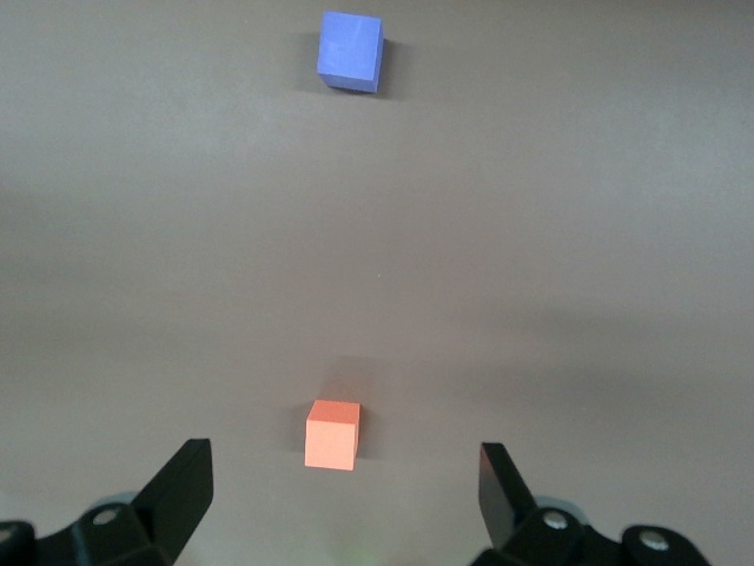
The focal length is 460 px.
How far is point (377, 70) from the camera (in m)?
0.496
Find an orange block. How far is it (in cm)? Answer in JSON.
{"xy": [333, 419], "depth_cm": 56.7}
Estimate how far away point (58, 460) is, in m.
0.648
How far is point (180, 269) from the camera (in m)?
0.583
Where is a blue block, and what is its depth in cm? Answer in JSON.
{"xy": [351, 40], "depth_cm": 46.1}
